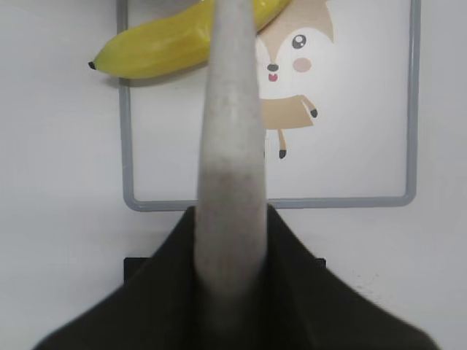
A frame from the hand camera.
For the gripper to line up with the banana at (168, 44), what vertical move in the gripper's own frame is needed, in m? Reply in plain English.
It's 0.046 metres up.
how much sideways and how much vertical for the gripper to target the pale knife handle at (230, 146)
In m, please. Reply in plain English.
0.000 metres left and 0.039 metres up, roughly.
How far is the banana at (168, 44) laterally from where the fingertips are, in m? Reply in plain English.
Maybe 0.038 metres left.
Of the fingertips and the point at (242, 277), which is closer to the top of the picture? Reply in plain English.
The fingertips are nearer the top of the picture than the point at (242, 277).
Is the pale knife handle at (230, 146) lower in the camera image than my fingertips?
No.
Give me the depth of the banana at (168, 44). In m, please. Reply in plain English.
It's 0.233 metres away.
